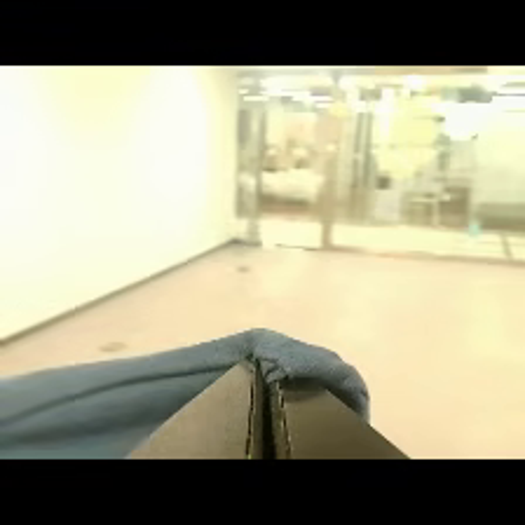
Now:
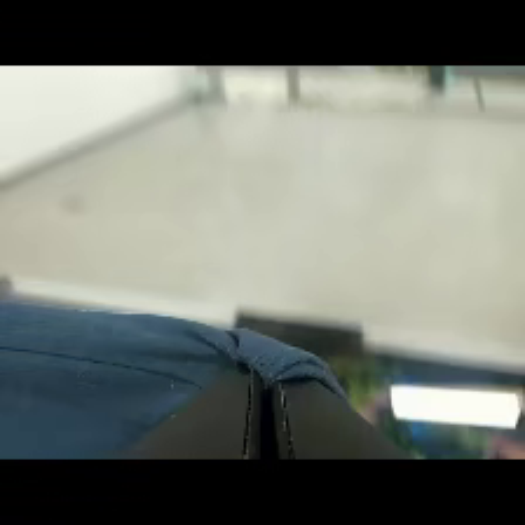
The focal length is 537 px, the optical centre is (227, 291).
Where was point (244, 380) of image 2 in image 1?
on the gripper
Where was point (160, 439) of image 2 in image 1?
on the gripper
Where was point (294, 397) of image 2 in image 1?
on the gripper
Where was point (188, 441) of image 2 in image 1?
on the gripper
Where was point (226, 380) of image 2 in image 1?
on the gripper
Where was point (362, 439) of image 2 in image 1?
on the gripper
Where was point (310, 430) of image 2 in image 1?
on the gripper
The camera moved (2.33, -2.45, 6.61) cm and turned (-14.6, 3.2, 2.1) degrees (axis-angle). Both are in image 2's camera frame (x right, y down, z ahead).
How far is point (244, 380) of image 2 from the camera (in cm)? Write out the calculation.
Same point in image 1: it moves with the camera, so can't triangulate
Depth ≈ 14.2 cm
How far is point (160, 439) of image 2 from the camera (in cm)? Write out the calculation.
Same point in image 1: it moves with the camera, so can't triangulate
Depth ≈ 10.7 cm
